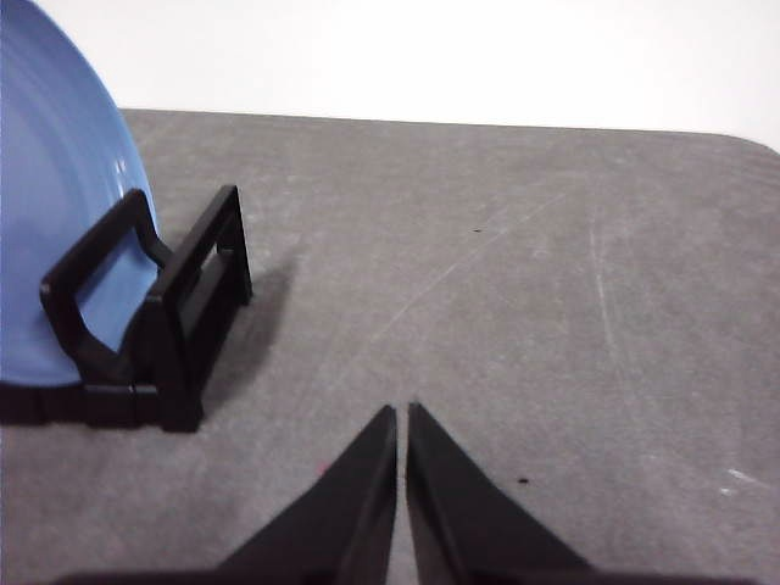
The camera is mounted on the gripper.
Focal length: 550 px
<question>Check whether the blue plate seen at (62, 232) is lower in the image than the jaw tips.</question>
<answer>No.</answer>
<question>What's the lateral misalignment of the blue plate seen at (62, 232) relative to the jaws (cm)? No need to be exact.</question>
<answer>It comes to 19 centimetres left.</answer>
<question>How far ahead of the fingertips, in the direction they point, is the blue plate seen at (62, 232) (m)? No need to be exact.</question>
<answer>0.19 metres more.</answer>
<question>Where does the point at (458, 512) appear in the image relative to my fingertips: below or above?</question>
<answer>In the image, the point at (458, 512) is below the fingertips.</answer>
